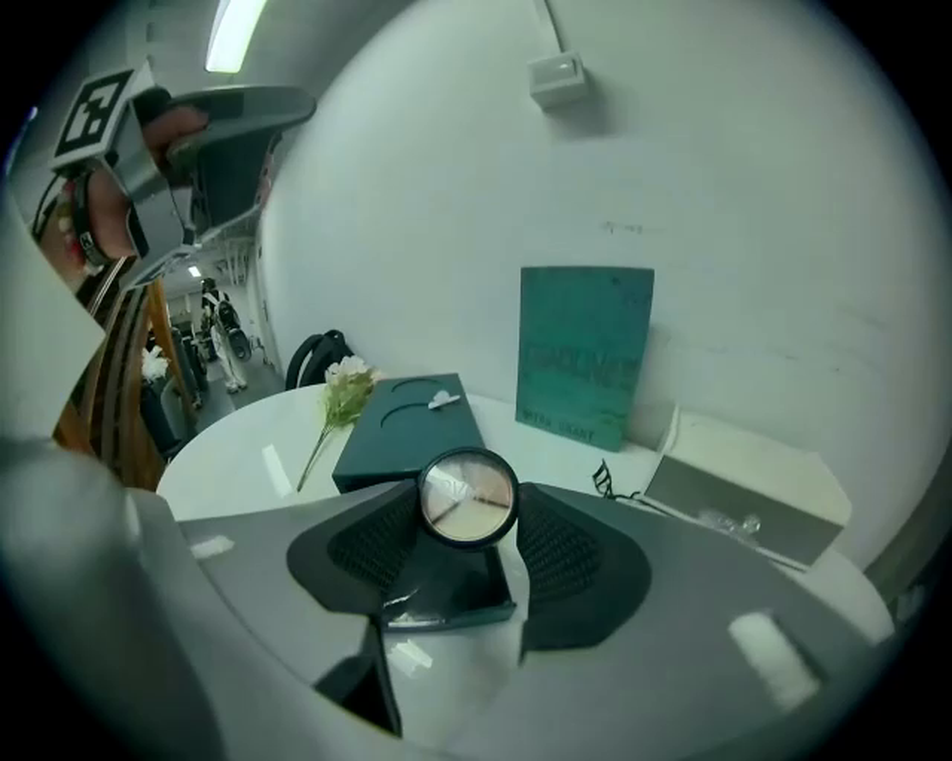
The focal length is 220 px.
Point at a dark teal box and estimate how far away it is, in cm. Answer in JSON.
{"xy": [397, 434], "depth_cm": 23.9}
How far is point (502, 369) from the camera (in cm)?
42.9
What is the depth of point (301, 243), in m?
0.928
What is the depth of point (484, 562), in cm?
15.5
